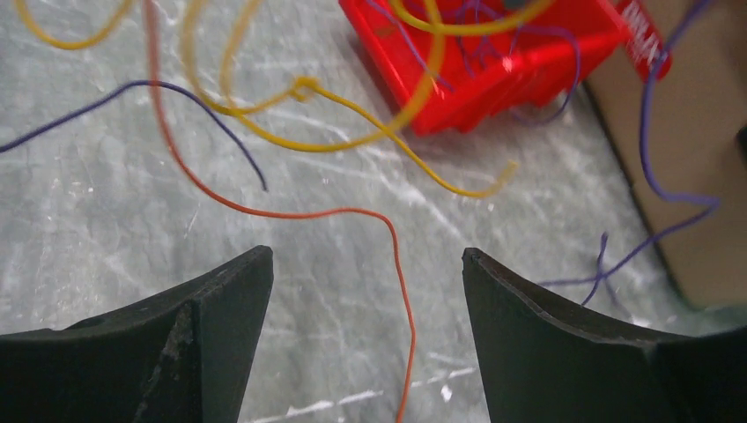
Operator: The red bin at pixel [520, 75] — depth? Give it in mm.
Robot: about 231 mm
Operator: Looking at the image, how far left or right of the fingertips is the red bin? Give it in mm.
Robot: right: 90 mm
